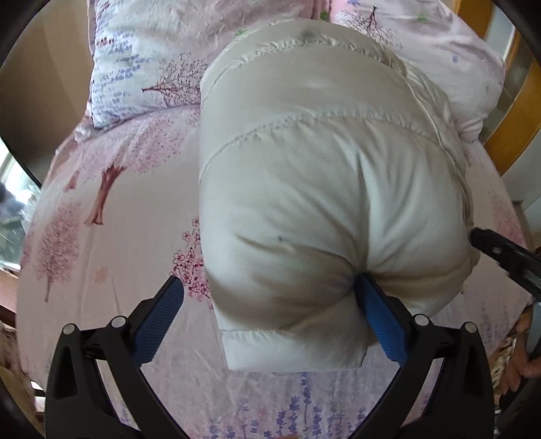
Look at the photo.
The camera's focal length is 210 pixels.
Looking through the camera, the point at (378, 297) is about 8.2 centimeters away.
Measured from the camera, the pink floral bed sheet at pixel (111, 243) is 19.0 centimeters away.
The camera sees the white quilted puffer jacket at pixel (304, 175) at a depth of 8.2 centimeters.
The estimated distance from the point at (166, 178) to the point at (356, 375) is 30.5 centimeters.
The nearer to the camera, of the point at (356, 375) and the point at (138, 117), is the point at (356, 375).
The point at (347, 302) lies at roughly 9.7 centimeters from the camera.
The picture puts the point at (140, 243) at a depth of 19.4 centimeters.
